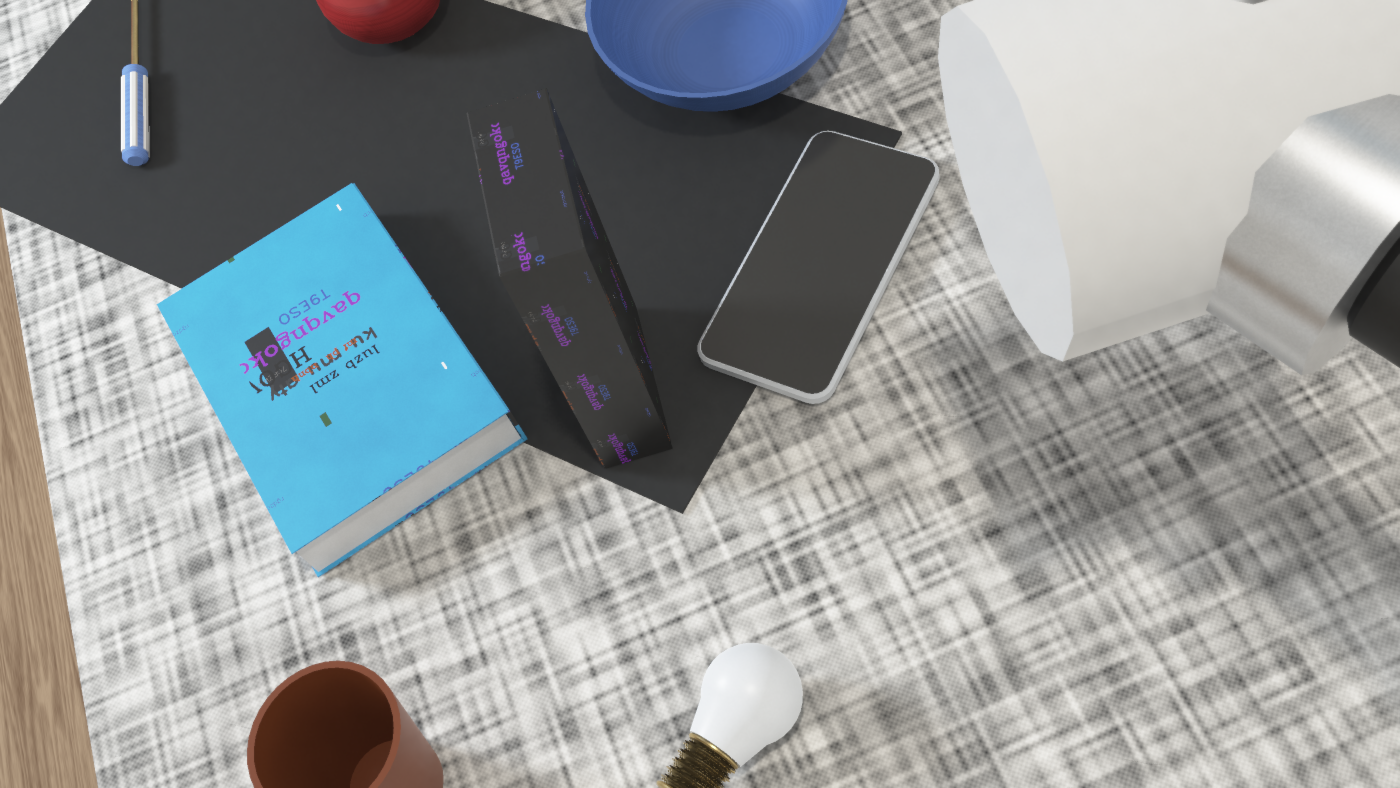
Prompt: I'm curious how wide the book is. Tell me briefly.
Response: 4.8 inches, roughly.

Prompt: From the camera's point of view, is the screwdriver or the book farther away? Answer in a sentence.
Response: The screwdriver sits farther back.

